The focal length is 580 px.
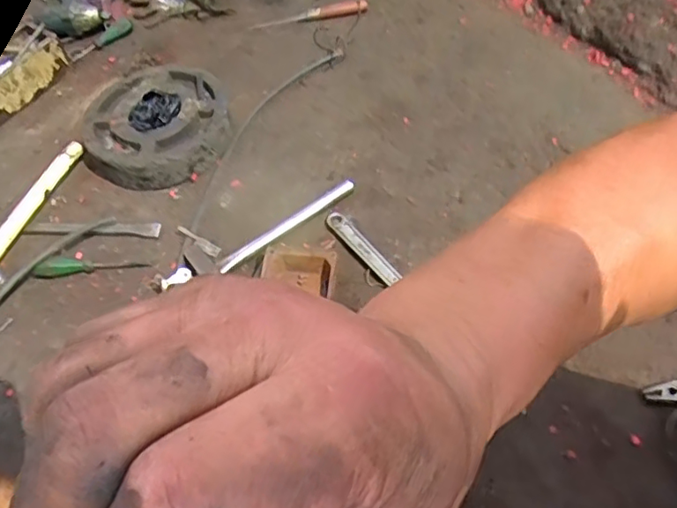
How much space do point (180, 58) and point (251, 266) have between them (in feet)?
2.226

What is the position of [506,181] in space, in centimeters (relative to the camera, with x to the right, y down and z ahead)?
(26.1, -11.3, 90.4)

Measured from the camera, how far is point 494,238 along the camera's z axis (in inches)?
8.81

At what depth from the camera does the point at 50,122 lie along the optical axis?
3.778 ft

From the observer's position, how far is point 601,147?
27.2cm

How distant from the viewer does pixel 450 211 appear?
0.892m

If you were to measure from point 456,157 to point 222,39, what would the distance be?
2.097ft

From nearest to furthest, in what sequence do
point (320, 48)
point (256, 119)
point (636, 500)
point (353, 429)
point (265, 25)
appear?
point (353, 429)
point (636, 500)
point (256, 119)
point (320, 48)
point (265, 25)

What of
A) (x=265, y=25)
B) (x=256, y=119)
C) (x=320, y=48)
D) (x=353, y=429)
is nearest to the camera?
(x=353, y=429)

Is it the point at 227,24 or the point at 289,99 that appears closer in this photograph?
the point at 289,99

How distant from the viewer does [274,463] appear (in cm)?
10.2

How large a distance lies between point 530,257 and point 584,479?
533mm

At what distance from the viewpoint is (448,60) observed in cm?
114.7

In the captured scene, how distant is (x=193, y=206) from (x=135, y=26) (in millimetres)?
634

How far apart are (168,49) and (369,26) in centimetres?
46.4

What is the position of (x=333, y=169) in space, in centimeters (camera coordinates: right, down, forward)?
(-0.8, -14.1, 97.5)

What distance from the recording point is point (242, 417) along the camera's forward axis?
0.348ft

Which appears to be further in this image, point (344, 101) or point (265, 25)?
point (265, 25)

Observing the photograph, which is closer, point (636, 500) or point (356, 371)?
point (356, 371)

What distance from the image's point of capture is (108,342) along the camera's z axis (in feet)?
0.422

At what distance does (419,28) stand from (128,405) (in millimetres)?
1250

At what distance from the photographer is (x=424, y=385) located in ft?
0.431

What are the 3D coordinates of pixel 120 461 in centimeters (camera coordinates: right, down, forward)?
(-3.8, 3.7, 10.3)
